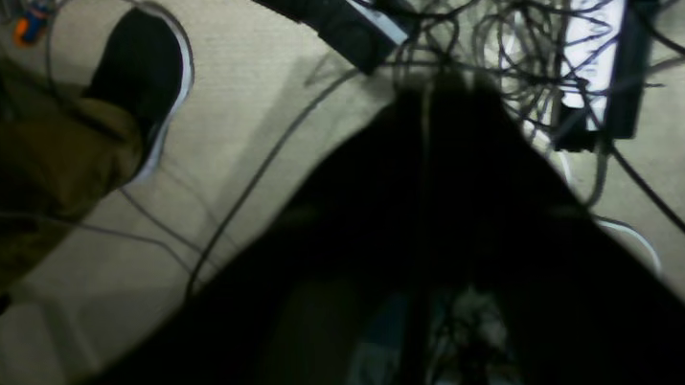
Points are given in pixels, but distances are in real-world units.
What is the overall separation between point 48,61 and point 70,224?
0.324 meters

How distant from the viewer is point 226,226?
0.920 m

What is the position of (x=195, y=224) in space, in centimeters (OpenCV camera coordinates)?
(-23.2, 4.9, 93.4)

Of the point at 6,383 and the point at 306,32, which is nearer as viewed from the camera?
the point at 306,32

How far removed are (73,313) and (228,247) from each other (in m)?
0.372

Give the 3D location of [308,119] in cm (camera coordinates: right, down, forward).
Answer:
(-4.6, -10.9, 78.6)

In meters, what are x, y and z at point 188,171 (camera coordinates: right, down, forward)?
(-0.234, -0.036, 0.886)

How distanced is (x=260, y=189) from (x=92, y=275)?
38.8 cm

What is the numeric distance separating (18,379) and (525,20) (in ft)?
4.032

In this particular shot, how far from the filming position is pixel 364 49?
2.239 feet

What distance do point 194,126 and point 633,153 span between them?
2.238 feet

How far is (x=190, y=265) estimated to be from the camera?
979 mm

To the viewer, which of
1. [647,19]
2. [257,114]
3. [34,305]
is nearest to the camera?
[647,19]

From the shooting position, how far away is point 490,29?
63.8 cm

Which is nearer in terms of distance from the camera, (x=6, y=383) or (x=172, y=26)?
(x=172, y=26)

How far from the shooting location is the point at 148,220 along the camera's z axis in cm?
95.7

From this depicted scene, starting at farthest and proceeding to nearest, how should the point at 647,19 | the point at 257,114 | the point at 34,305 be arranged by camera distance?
the point at 34,305, the point at 257,114, the point at 647,19

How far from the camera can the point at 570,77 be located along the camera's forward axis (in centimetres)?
60.3

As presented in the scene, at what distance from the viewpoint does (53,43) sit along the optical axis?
0.836m

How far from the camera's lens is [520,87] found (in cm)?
64.5

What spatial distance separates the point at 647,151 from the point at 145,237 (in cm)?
84.3

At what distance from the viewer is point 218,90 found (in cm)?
80.2

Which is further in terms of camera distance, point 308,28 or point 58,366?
point 58,366
